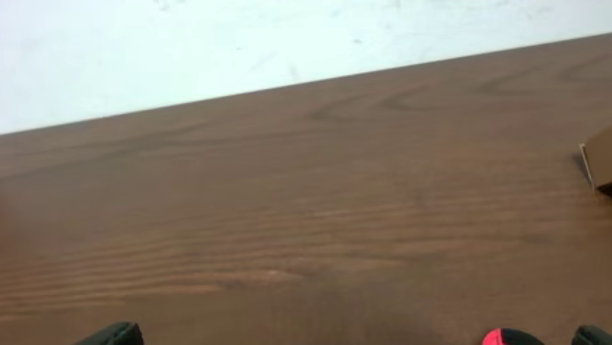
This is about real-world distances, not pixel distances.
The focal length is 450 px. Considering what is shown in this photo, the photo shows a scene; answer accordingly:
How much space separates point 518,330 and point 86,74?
22.72 inches

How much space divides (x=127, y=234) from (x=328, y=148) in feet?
0.666

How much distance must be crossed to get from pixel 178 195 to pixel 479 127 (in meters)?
0.301

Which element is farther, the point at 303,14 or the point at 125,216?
the point at 303,14

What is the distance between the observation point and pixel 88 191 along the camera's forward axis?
488 millimetres

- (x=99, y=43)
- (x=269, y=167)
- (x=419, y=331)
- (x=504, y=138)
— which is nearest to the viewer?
(x=419, y=331)

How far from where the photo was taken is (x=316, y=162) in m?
0.444

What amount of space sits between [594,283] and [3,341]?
40.7 cm

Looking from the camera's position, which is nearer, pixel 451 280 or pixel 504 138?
pixel 451 280

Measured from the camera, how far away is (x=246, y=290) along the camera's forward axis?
1.073ft

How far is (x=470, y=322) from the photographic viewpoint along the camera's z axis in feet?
0.867

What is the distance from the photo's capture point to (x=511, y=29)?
0.540 metres

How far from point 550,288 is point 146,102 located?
534mm

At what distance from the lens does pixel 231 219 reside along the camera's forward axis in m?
0.399

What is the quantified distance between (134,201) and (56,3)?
27.3 cm

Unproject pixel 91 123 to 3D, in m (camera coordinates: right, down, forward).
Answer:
(-0.285, -0.065, 0.635)

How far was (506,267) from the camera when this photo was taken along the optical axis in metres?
0.291

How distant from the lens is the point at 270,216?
0.391 metres

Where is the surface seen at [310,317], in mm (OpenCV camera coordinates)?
(4, 96, 295)

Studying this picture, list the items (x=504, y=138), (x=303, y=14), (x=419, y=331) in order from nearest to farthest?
(x=419, y=331), (x=504, y=138), (x=303, y=14)

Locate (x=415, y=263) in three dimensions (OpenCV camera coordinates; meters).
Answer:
(0.078, 0.065, 0.313)

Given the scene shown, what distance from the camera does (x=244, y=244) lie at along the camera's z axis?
0.369 meters

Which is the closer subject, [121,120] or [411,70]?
[411,70]
